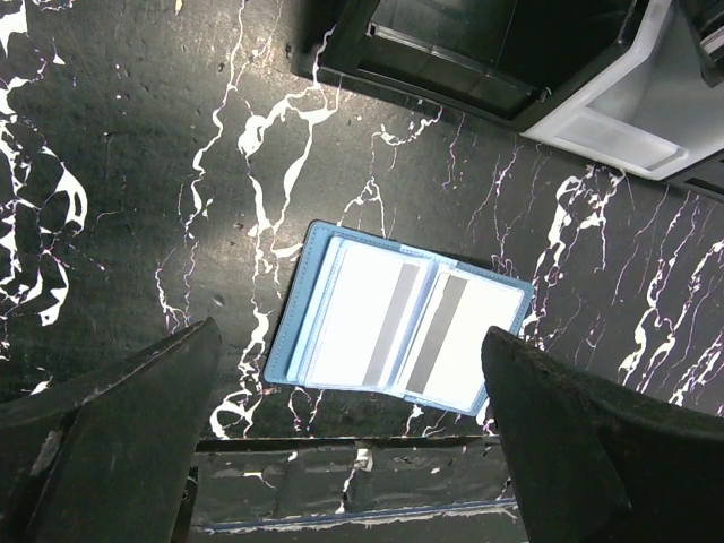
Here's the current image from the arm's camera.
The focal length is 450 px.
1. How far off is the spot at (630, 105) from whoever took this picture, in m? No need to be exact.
0.30 m
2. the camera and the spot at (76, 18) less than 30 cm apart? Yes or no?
yes
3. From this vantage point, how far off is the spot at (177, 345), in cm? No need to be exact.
12 cm
